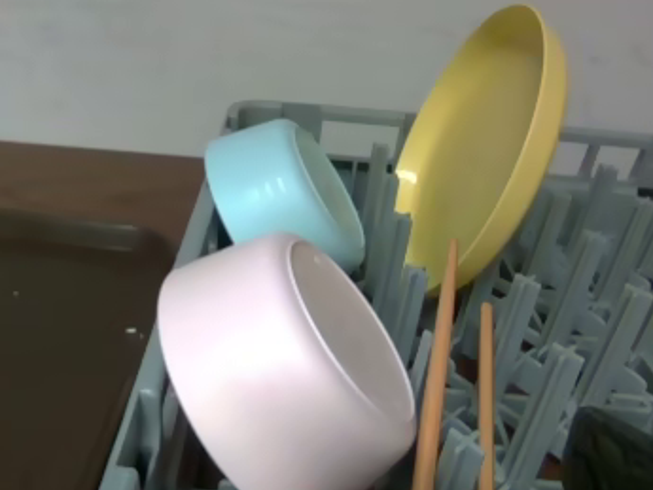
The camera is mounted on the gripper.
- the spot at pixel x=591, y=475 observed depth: 9.3 cm
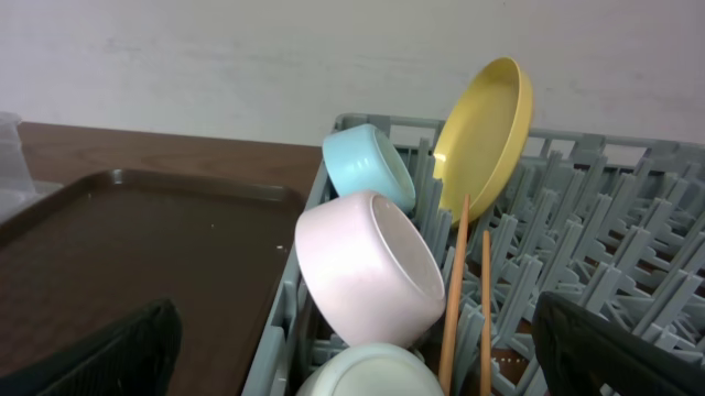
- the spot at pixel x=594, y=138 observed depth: 46.2 cm
